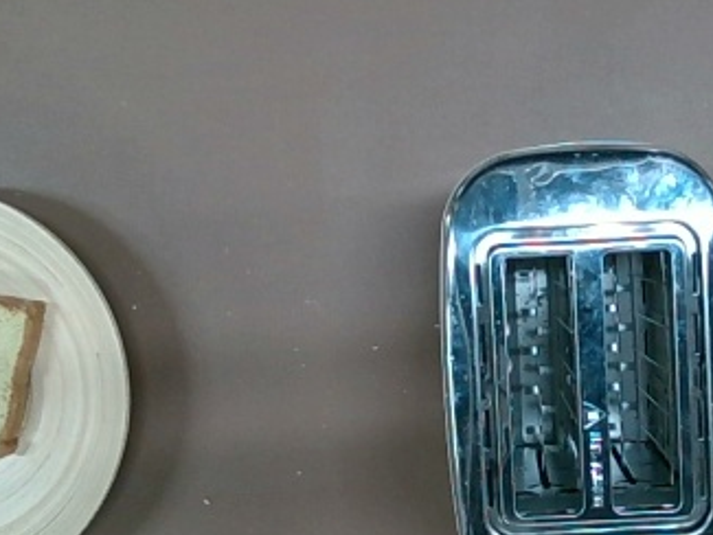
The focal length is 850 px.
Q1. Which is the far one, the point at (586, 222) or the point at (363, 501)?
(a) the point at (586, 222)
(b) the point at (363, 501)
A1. b

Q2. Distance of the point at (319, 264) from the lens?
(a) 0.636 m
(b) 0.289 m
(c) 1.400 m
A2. a

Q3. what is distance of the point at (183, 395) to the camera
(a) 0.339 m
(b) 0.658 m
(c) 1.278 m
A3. b

